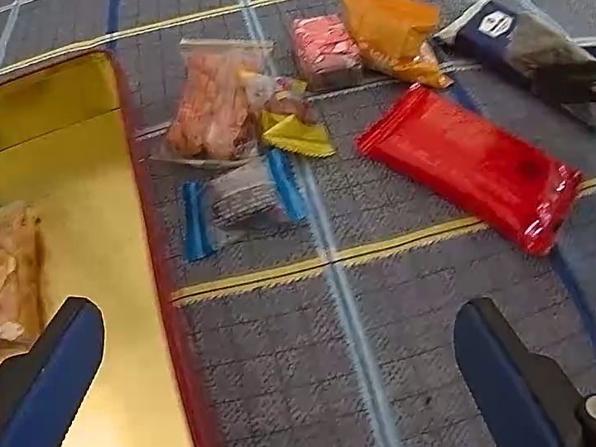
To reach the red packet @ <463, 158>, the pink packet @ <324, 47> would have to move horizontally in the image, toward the right.
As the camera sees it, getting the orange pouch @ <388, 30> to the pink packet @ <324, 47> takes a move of 0.036 metres to the left, 0.009 metres down and 0.011 metres forward.
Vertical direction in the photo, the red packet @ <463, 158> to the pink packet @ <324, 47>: up.
